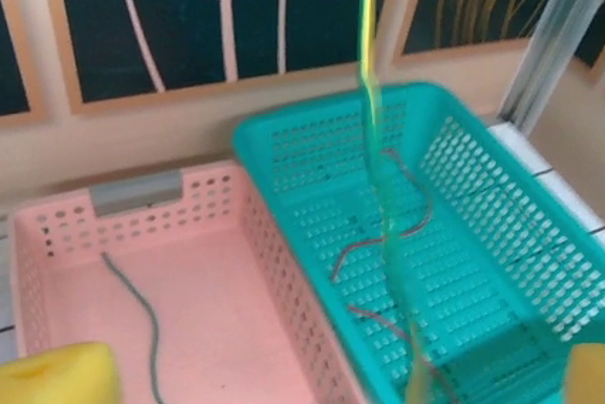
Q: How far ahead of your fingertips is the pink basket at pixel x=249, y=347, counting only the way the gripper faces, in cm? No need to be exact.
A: approximately 30 cm
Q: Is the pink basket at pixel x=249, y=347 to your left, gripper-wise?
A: yes
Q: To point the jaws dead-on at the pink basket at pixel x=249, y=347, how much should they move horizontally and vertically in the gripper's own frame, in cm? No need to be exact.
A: left: 8 cm, down: 29 cm
